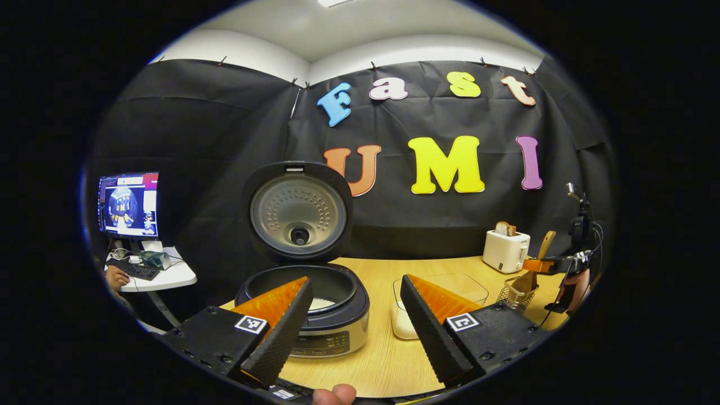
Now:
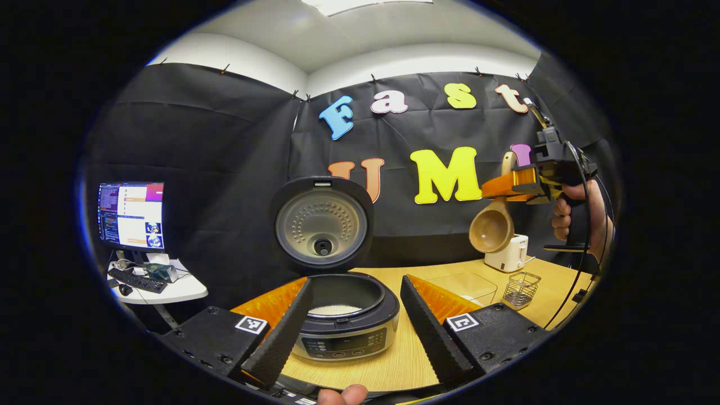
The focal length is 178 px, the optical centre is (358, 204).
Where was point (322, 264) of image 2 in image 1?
[299, 254]
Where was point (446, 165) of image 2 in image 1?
[447, 154]
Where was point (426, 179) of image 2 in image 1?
[424, 168]
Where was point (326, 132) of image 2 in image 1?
[323, 119]
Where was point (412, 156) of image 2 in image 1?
[410, 144]
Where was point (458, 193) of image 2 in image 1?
[458, 184]
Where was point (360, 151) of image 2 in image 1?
[357, 137]
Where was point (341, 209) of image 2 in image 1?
[317, 196]
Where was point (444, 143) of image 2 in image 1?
[445, 131]
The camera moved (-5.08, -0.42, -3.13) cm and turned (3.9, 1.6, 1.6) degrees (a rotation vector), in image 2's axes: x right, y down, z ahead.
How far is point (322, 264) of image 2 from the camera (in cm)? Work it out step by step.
Same point in image 1: (299, 254)
Lens distortion: too large to triangulate
Depth ~ 37.2 cm
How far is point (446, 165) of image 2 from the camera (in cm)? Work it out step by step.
Same point in image 1: (447, 154)
Lens distortion: too large to triangulate
Depth ~ 71.4 cm
